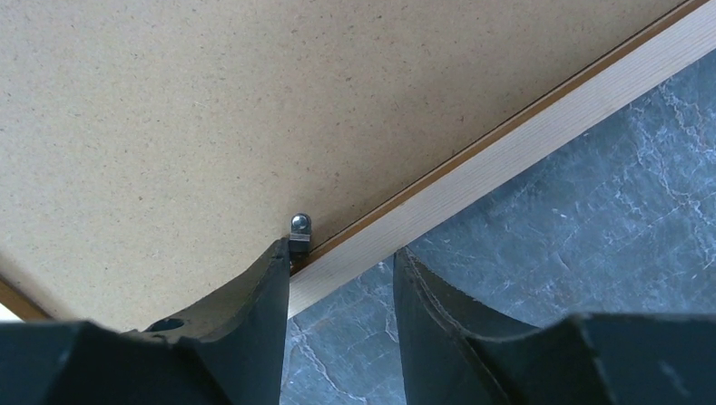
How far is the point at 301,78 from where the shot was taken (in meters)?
0.13

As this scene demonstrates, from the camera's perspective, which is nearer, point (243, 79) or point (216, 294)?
point (216, 294)

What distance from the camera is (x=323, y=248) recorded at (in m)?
0.15

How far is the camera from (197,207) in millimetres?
145

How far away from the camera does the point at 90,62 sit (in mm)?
126

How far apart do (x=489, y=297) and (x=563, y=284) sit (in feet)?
0.11

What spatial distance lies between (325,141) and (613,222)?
12.6cm

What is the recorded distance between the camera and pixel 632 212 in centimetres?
16.6

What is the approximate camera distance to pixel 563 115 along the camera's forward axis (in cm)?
13.0

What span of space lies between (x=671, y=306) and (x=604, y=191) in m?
0.07

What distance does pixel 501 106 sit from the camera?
139 millimetres

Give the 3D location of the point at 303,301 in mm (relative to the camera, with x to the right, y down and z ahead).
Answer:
(-21, 39, 152)

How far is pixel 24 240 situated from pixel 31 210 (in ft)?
0.04

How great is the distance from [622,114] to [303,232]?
0.13 m

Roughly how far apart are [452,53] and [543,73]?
33 mm

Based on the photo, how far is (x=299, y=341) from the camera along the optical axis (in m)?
0.18

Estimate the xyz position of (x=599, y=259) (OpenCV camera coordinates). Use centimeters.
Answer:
(10.6, 2.5, 17.3)

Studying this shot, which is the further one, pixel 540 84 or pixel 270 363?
pixel 540 84

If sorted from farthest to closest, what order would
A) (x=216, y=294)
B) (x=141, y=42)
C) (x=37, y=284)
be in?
(x=37, y=284) > (x=141, y=42) > (x=216, y=294)

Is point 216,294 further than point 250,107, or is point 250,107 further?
point 250,107

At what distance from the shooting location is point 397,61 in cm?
13.1

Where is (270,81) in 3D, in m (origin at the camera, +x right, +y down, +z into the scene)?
(-0.029, -0.041, 0.131)

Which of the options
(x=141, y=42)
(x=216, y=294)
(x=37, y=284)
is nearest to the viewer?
(x=216, y=294)
